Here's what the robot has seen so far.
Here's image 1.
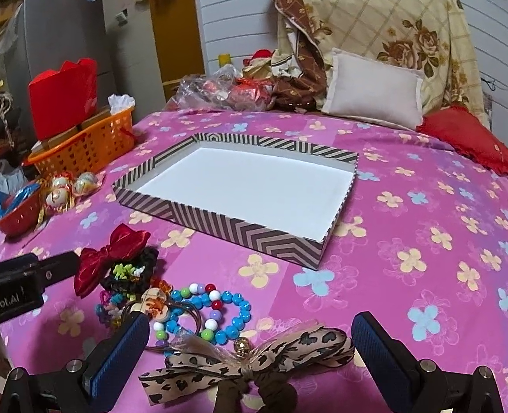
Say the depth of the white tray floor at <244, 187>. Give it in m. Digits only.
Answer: 0.347
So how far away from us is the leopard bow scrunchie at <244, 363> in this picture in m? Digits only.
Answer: 0.132
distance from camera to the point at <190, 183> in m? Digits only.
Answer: 0.375
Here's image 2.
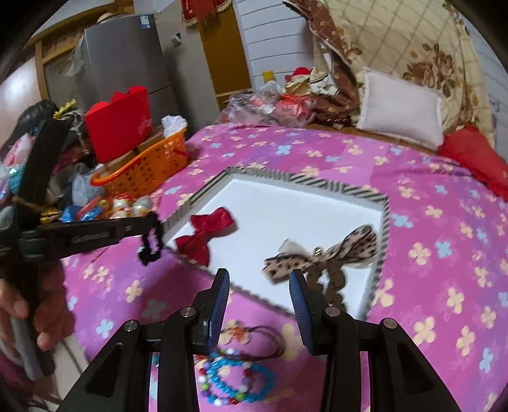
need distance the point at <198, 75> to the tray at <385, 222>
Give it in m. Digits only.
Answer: 1.588
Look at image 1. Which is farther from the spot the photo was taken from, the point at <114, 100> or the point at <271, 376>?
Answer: point at <114, 100>
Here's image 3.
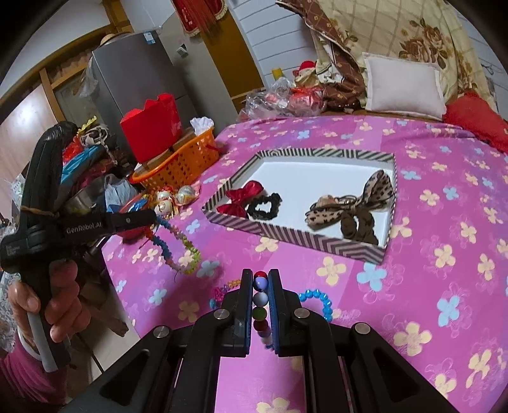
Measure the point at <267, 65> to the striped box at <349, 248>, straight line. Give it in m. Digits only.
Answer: 1.314
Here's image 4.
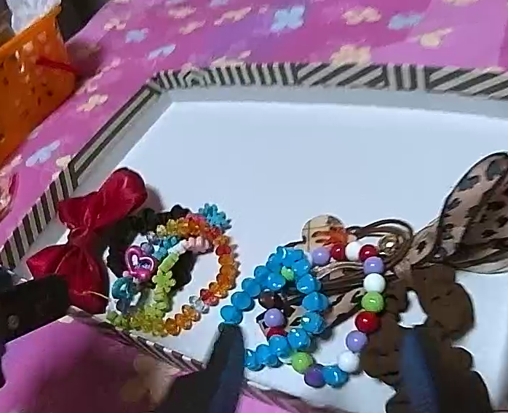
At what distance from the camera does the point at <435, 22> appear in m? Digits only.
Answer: 0.400
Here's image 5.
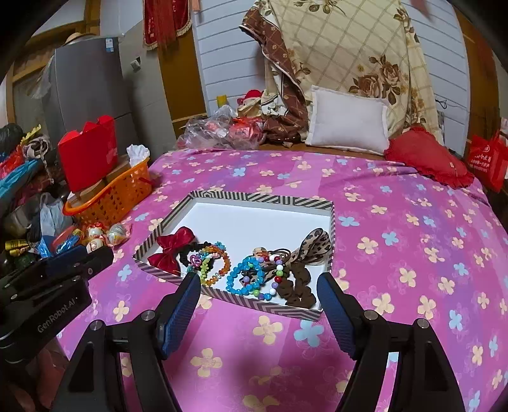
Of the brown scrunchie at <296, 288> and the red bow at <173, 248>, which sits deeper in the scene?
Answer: red bow
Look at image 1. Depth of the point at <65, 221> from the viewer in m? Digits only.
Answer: 0.337
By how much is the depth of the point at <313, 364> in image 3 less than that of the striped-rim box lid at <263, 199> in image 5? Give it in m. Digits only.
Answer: 0.358
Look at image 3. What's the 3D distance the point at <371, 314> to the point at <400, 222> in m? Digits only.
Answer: 0.145
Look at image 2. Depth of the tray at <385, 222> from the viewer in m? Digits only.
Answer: 0.234
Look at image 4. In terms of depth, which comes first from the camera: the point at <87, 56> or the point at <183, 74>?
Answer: point at <183, 74>
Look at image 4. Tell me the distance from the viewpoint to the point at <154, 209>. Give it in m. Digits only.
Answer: 0.315
